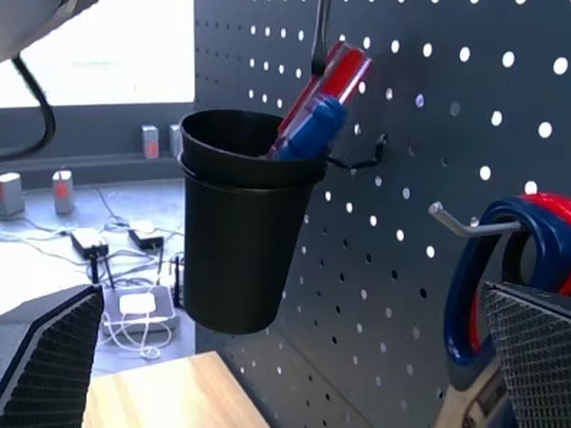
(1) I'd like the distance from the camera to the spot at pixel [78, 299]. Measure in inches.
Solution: 3.6 in
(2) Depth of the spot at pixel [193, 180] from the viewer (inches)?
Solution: 11.2 in
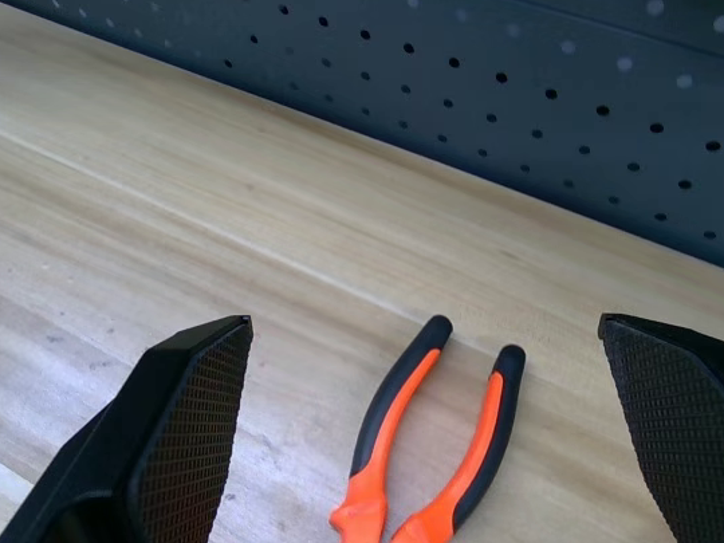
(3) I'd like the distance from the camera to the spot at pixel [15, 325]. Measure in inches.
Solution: 10.6 in
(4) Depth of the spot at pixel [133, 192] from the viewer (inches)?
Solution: 12.7 in
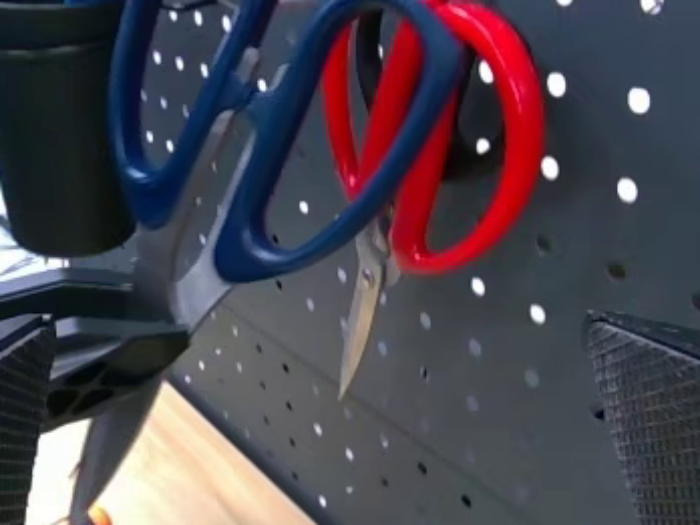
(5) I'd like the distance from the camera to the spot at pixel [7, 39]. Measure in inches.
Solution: 8.8 in
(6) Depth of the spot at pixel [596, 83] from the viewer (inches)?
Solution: 8.0 in
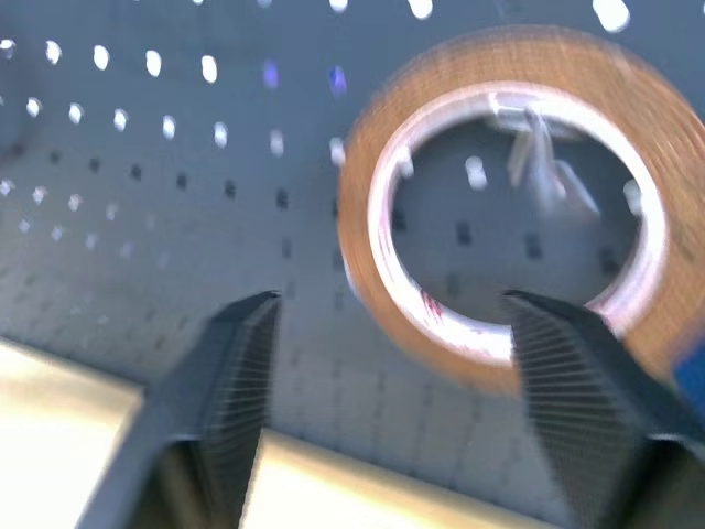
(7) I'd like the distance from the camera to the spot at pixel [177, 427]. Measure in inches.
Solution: 2.3 in
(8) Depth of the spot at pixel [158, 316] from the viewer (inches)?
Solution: 8.0 in
